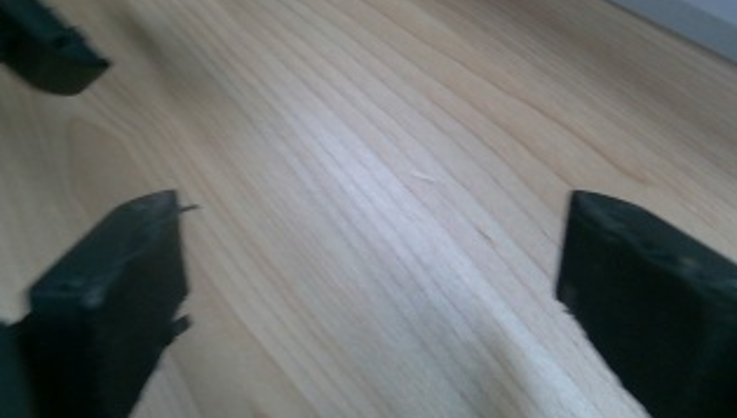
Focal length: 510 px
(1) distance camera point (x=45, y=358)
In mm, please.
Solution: Approx. 62 millimetres
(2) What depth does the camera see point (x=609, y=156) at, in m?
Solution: Approx. 0.162 metres
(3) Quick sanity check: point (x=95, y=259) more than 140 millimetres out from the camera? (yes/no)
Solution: No
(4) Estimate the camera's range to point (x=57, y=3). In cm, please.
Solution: Approx. 21.1 centimetres
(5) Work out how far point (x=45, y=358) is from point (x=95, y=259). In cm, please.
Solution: Approx. 1.4 centimetres
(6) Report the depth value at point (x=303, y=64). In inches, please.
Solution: Approx. 7.3 inches
